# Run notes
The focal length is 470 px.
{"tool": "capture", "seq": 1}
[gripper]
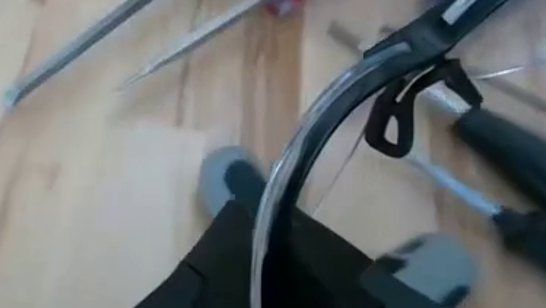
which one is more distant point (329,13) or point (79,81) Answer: Point (329,13)
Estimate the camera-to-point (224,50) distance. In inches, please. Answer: About 9.4 inches
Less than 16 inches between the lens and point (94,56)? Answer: Yep
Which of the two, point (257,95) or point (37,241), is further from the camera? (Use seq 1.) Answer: Point (257,95)
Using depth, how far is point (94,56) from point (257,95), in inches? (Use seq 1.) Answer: About 3.2 inches
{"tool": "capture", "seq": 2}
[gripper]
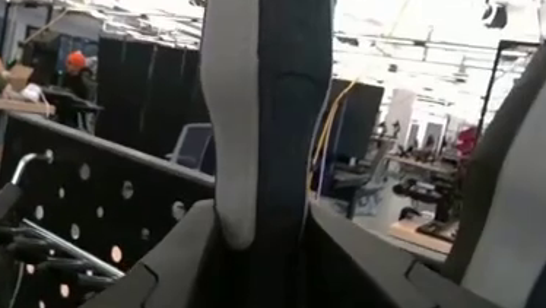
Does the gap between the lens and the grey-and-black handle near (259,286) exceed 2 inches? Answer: Yep
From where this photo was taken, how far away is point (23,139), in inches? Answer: About 7.7 inches
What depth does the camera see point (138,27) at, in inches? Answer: About 186.7 inches
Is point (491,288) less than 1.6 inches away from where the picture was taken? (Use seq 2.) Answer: Nope
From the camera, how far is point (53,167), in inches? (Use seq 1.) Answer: About 7.5 inches
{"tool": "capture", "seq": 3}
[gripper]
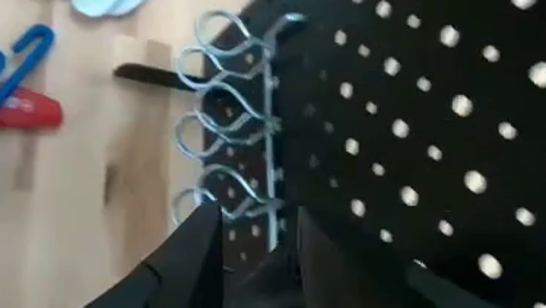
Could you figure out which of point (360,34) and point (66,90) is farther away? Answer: Point (66,90)
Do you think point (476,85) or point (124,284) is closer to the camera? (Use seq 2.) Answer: Point (124,284)
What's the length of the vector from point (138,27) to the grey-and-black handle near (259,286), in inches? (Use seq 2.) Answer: About 198.4 inches
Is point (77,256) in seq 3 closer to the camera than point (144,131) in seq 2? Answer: Yep
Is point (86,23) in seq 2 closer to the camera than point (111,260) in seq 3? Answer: Nope
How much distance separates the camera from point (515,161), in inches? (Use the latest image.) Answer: About 5.7 inches
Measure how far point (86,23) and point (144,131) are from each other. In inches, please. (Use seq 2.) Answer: About 53.9 inches
